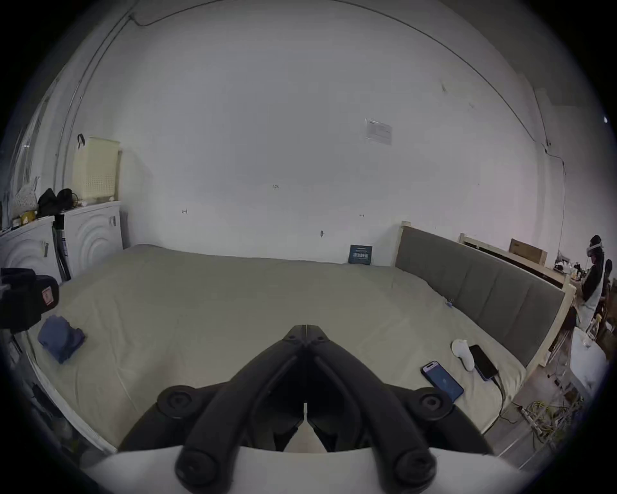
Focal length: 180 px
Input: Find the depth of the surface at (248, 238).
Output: Around 118.8 cm.
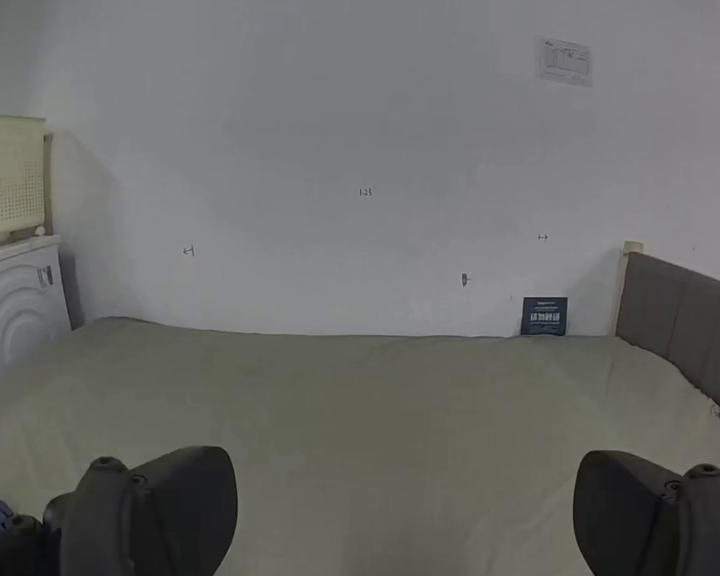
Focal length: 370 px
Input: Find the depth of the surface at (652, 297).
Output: Around 90.3 cm.
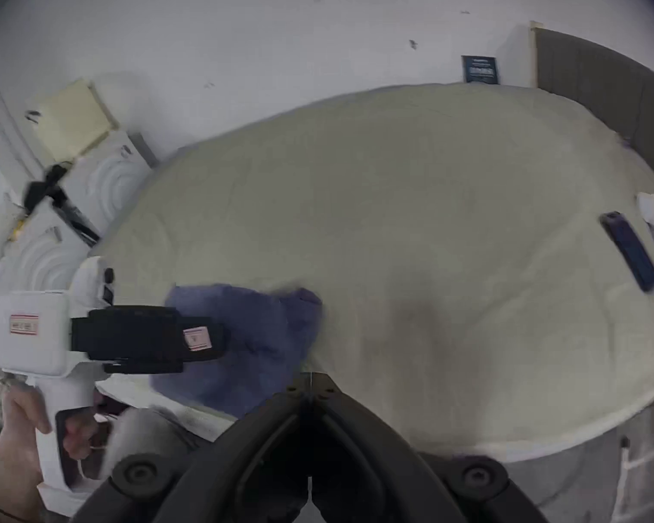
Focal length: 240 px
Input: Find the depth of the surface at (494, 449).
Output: Around 15.4 cm.
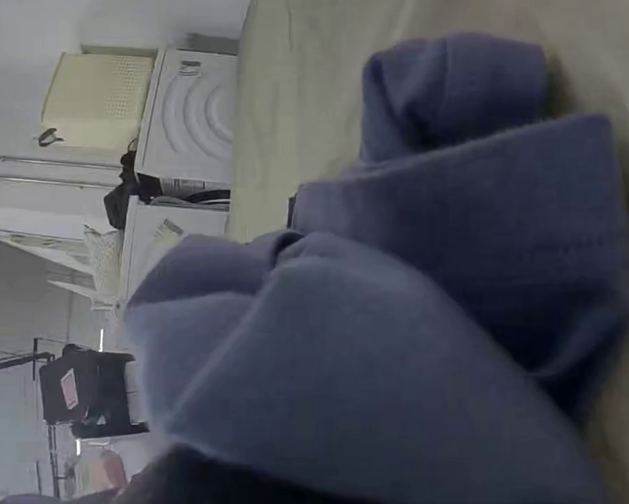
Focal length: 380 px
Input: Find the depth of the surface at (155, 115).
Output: Around 123.7 cm.
